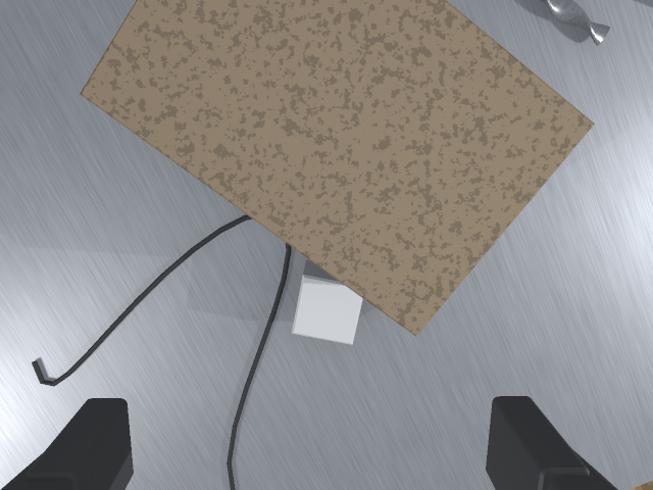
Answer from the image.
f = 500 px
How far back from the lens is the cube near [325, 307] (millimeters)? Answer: The cube near [325, 307] sits about 263 millimeters away.
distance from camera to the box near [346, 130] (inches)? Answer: The camera is 7.1 inches from the box near [346, 130].
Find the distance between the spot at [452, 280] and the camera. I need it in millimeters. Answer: I'd estimate 193 millimeters.
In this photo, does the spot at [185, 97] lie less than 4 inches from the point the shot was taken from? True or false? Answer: false
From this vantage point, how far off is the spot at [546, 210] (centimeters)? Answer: That's 28.4 centimeters.
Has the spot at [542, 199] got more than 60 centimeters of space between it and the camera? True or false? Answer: false
